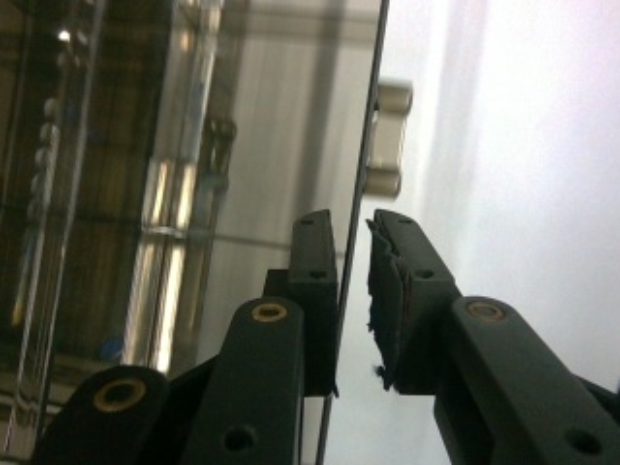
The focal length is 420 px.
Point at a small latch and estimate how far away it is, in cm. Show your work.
Location: (392, 105)
Edges: (380, 194), (396, 83)
Apparent size = √((396 - 380)² + (194 - 83)²) = 112 px
Physical size ≈ 2.8 cm
Depth = focal length × physical size / apparent size = 420 × 2.8 / 112 = 10.5 cm
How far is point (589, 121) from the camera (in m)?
0.195
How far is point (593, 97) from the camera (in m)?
0.195
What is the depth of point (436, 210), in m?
0.204
